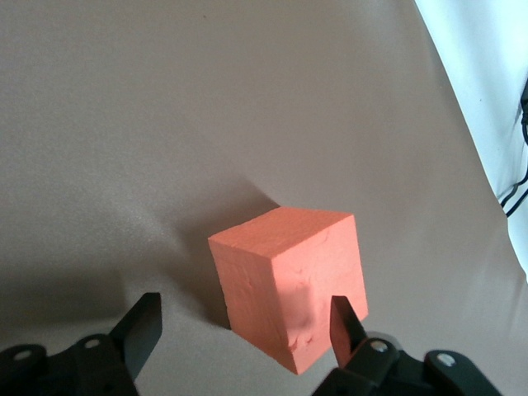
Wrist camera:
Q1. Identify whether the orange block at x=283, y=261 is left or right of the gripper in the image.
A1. right

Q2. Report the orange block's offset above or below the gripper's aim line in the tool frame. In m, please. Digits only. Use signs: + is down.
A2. -0.039

